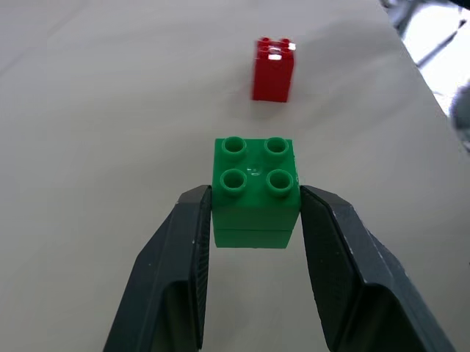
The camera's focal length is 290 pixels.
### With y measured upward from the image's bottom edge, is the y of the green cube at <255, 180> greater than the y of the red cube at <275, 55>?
no

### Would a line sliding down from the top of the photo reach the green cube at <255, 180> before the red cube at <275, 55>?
no

